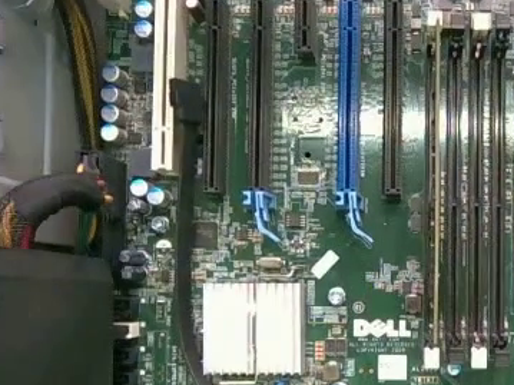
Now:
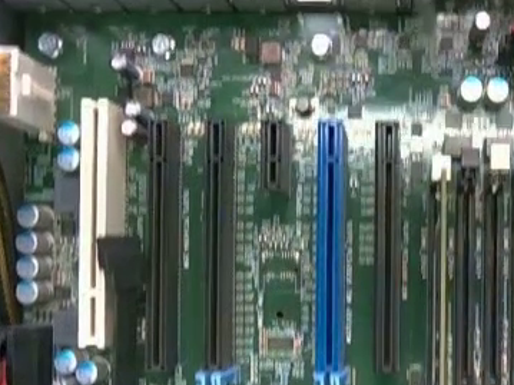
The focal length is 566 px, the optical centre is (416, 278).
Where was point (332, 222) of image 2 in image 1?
[351, 76]
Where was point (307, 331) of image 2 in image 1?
[329, 167]
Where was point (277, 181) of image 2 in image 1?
[307, 44]
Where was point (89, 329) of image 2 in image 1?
[160, 157]
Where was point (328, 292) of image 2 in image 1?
[347, 132]
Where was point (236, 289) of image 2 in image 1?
[274, 135]
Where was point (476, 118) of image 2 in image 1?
[463, 1]
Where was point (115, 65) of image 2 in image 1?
out of view
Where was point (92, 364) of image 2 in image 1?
[159, 190]
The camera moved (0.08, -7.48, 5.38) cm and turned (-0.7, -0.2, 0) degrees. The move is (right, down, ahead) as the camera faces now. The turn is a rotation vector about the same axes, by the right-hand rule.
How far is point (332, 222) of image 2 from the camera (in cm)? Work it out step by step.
In image 1: (351, 76)
Lens distortion: small
Corrected for the turn = (351, 76) rotated by (0.7, 0.2, 0) degrees = (353, 68)
Parallax in y = 68 − 222 = -154 px
Pixels from centre = 68 − 278 = -210 px
Depth = (focal length × move down − pixels from centre × move ahead) ÷ parallax = (566 × (-7.48) − (-210) × 5.38) ÷ (-154) = (-4233.68 − (-1129.8)) ÷ (-154) = -3103.88 ÷ (-154) = 20.2 cm
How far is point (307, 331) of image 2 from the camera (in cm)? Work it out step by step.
In image 1: (329, 167)
Lens distortion: small
Corrected for the turn = (329, 167) rotated by (0.7, 0.2, 0) degrees = (331, 160)
Parallax in y = 160 − 331 = -171 px
Pixels from centre = 160 − 278 = -118 px
Depth = (focal length × move down − pixels from centre × move ahead) ÷ parallax = (566 × (-7.48) − (-118) × 5.38) ÷ (-171) = (-4233.68 − (-634.84)) ÷ (-171) = -3598.84 ÷ (-171) = 21.0 cm
